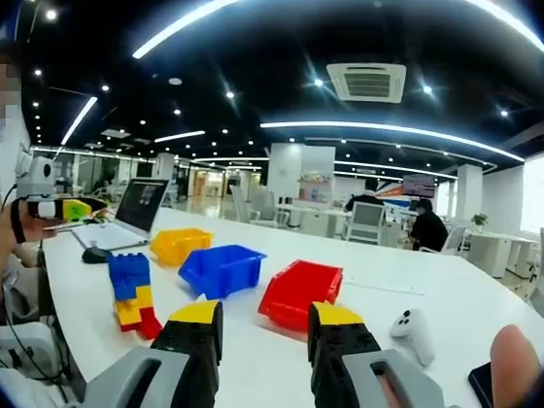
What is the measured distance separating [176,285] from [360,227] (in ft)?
8.54

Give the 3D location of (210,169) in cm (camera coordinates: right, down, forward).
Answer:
(-151.8, -85.8, 486.8)

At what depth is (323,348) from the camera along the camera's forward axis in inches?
2.54

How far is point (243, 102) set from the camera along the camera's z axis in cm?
342.0

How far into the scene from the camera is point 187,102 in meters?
3.40

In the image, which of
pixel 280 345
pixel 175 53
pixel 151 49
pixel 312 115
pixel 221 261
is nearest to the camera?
pixel 280 345

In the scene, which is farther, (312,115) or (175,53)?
(312,115)

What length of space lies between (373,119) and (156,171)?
5090 millimetres

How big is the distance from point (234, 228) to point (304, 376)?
95.4 centimetres

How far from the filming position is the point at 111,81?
218.9cm

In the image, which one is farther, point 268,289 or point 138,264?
point 268,289

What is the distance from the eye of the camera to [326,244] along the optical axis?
3.176ft

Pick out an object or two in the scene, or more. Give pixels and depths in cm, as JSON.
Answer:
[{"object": "white controller", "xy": [413, 332], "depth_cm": 22.6}, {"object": "mouse", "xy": [95, 255], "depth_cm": 38.3}, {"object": "red bin", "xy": [301, 291], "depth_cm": 43.2}]

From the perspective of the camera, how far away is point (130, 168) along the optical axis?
4.58 m

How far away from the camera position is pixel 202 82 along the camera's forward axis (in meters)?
2.71

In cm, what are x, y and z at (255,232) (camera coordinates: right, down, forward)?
(-9.0, 15.2, 108.0)

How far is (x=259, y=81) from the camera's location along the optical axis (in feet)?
8.87

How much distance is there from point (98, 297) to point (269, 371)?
34.0 cm
